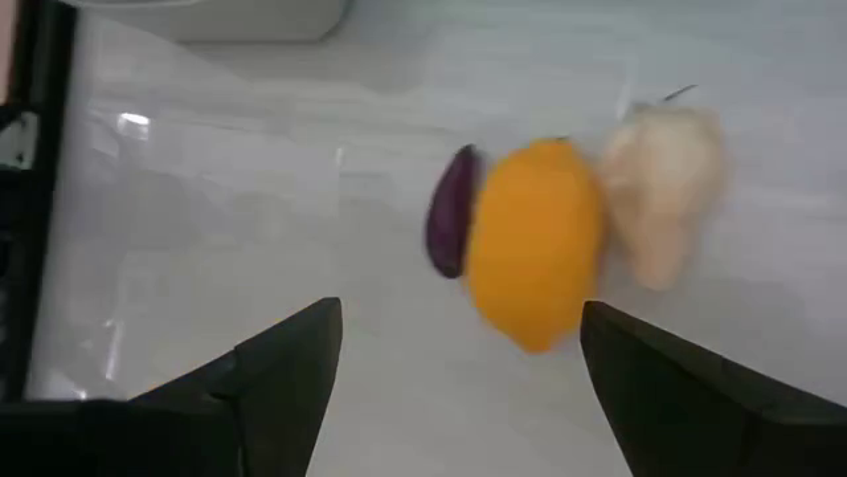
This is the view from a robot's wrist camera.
> Give the pixel coordinates of a small purple vegetable.
<450, 229>
> Locate the beige bulb and estimate the distance from the camera (cm).
<662, 188>, 13.7 cm
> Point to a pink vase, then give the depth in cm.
no pink vase in view
> More than 7 cm wide: is that true of the orange fruit? (Y/N)
N
